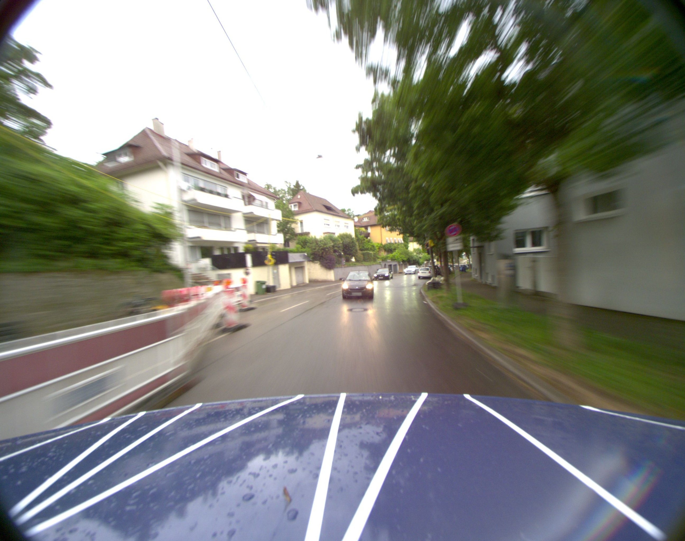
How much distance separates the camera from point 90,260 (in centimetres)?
950

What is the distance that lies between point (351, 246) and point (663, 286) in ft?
104

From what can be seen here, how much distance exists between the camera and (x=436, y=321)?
7564 millimetres

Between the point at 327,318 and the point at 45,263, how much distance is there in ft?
30.5

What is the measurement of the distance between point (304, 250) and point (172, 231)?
2093cm

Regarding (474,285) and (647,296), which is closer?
(647,296)

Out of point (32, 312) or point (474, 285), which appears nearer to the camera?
point (32, 312)

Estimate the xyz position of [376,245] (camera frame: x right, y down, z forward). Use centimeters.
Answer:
(794, -654, 5754)

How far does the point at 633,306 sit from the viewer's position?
18.8ft

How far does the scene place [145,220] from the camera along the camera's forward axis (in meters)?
10.7

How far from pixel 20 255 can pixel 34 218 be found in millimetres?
1200

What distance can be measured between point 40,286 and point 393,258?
168 ft

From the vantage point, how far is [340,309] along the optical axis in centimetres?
1020

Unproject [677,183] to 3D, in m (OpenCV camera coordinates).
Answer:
(6.62, -1.77, 4.77)

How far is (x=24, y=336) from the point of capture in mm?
6769

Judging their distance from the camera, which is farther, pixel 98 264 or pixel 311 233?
pixel 311 233

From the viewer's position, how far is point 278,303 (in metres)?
13.1

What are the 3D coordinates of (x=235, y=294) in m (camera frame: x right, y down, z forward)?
(-5.43, 1.08, 12.10)

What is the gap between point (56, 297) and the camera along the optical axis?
302 inches

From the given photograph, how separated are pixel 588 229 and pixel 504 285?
8.94 feet

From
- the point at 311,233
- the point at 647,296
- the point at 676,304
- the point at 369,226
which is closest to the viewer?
the point at 676,304

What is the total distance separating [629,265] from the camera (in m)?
5.76

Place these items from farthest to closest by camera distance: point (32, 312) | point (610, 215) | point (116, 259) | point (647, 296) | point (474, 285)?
1. point (474, 285)
2. point (116, 259)
3. point (32, 312)
4. point (610, 215)
5. point (647, 296)
